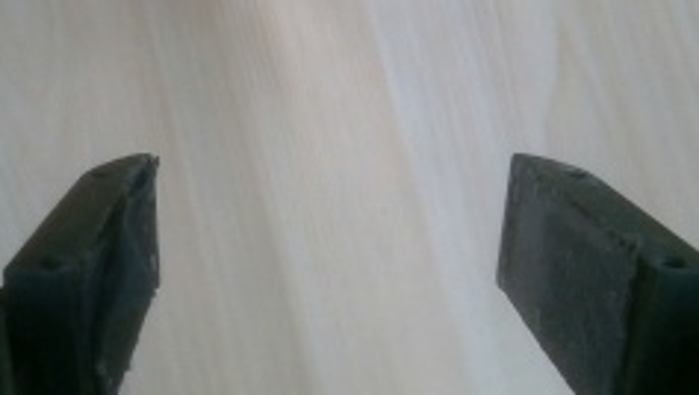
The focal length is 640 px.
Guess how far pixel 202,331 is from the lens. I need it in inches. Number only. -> 8.6
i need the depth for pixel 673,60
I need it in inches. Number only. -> 9.5
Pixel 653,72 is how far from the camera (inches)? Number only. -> 9.5
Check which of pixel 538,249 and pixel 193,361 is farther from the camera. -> pixel 193,361
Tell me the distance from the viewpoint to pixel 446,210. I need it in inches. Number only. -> 9.1
